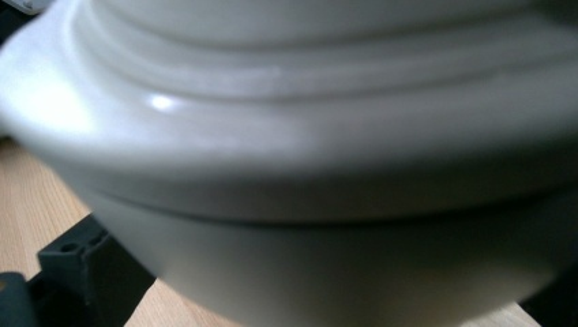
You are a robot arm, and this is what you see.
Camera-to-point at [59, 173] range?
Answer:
24.7 centimetres from the camera.
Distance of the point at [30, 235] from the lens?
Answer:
The depth is 20.3 centimetres.
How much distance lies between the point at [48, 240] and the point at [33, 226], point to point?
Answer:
About 2.4 centimetres apart.
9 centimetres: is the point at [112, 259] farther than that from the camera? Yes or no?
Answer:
no
